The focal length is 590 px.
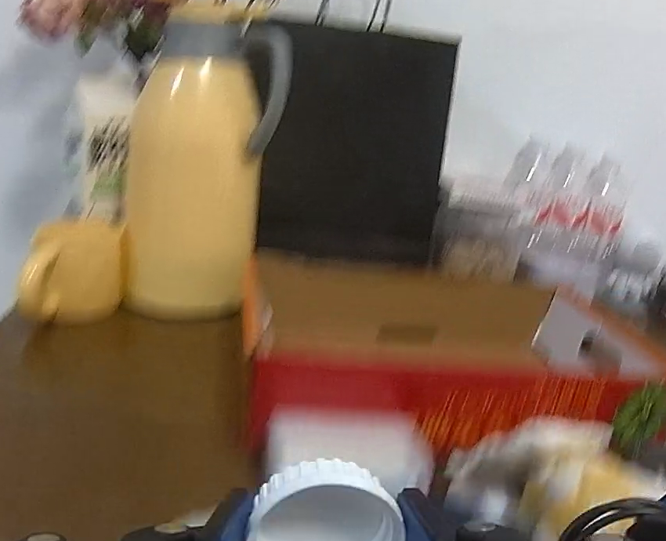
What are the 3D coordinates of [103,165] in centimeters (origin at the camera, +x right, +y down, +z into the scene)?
(-25.2, -12.2, 60.8)

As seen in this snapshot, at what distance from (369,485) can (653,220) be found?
0.927 meters

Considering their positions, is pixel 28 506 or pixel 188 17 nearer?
pixel 28 506

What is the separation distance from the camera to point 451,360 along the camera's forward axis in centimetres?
54.7

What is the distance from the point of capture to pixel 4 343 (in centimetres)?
46.4

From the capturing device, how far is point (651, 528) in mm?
149

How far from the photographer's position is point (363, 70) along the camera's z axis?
681mm

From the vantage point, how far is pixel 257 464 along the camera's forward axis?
34.7 cm

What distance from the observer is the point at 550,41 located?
0.789 metres

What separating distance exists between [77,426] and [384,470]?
0.698 feet

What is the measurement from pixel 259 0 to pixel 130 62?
0.190 m

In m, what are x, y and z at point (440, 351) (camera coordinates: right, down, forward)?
(0.105, 0.078, 0.561)

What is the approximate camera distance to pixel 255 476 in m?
0.337

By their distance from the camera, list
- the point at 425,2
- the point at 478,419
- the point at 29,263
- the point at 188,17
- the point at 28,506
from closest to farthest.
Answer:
1. the point at 28,506
2. the point at 478,419
3. the point at 29,263
4. the point at 188,17
5. the point at 425,2

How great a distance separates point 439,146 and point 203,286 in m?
0.331

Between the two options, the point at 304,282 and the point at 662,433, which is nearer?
the point at 662,433

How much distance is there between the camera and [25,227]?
0.790 m

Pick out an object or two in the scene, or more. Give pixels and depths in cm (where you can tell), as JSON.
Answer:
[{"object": "black paper bag", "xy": [359, 141], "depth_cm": 70.0}, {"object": "yellow mug", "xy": [73, 274], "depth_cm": 52.5}, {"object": "yellow thermos", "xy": [194, 188], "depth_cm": 54.6}, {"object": "white-capped clear plastic bottle", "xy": [323, 529]}]
